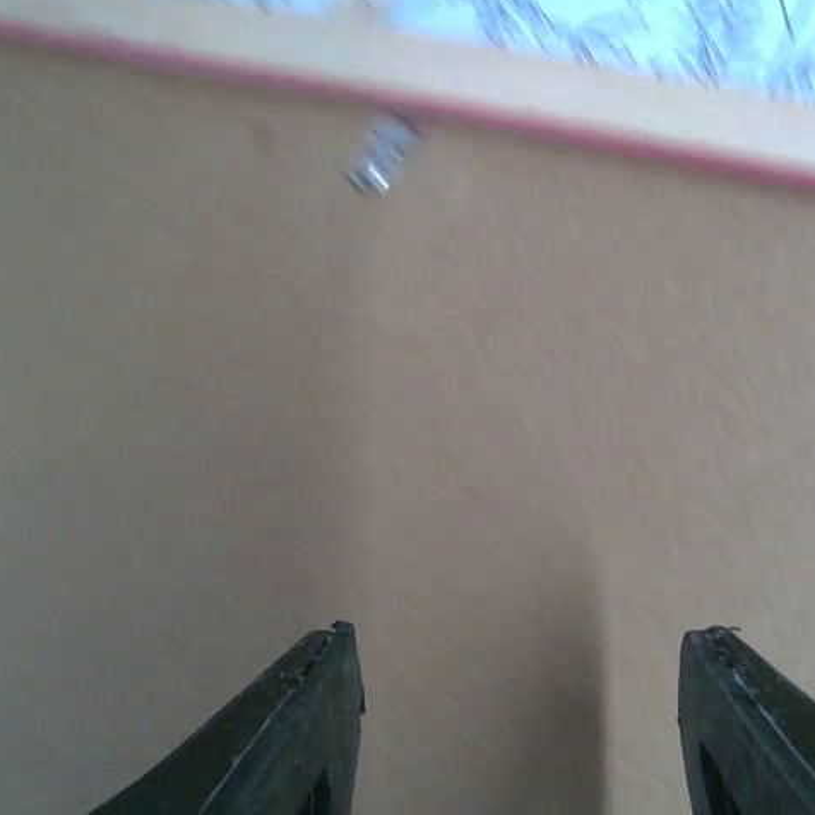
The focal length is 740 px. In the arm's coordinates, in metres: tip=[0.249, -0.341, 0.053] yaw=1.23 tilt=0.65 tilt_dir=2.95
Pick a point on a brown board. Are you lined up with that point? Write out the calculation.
Brown board: at (209, 403)
Going straight down, the gripper lands at: (542, 638)
Error right in the image ≈ -0.063 m
Error up in the image ≈ 0.044 m
Image right, in the arm's axes = (cos(yaw), sin(yaw)) = (cos(1.23), sin(1.23)) = (0.334, 0.942)
Image up, in the arm's axes = (-sin(yaw), cos(yaw)) = (-0.942, 0.334)
Move = error right × image right + error up × image up = -0.063 × (0.334, 0.942) + 0.044 × (-0.942, 0.334) = (-0.062, -0.045) m
New position = tip + move = (0.249, -0.341) + (-0.062, -0.045) = (0.187, -0.386) m
Distance to move = √((-0.062)² + (-0.045)²) = 0.077 m
Lined up (within 0.02 m)? 0.077 ≥ 0.02, so no
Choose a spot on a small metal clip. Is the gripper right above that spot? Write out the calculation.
Small metal clip: at (391, 130)
Going straight down, the gripper lands at: (542, 638)
Error right in the image ≈ -0.028 m
Error up in the image ≈ 0.099 m
Image right, in the arm's axes = (cos(yaw), sin(yaw)) = (cos(1.23), sin(1.23)) = (0.334, 0.942)
Image up, in the arm's axes = (-sin(yaw), cos(yaw)) = (-0.942, 0.334)
Move = error right × image right + error up × image up = -0.028 × (0.334, 0.942) + 0.099 × (-0.942, 0.334) = (-0.103, 0.007) m
New position = tip + move = (0.249, -0.341) + (-0.103, 0.007) = (0.146, -0.334) m
Distance to move = √((-0.103)² + 0.007²) = 0.103 m
Lined up (within 0.02 m)? 0.103 ≥ 0.02, so no
